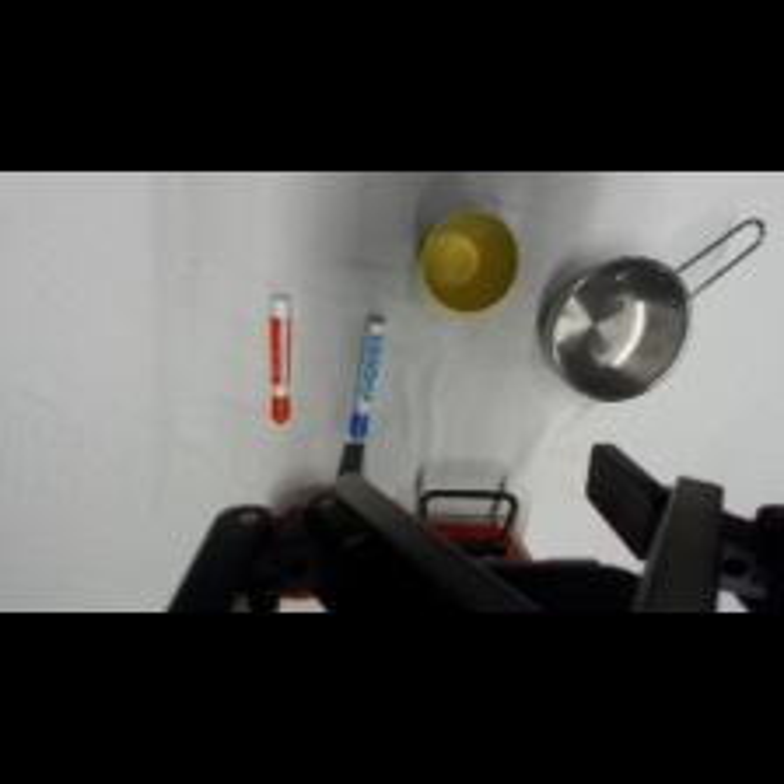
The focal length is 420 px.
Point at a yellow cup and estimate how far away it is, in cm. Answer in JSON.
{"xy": [470, 260], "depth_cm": 41.4}
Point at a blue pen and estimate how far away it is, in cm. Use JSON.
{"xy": [372, 337], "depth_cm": 42.2}
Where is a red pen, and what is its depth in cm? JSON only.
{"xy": [281, 309], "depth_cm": 40.9}
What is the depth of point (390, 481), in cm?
48.3
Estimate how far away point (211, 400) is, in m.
0.438
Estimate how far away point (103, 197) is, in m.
0.376
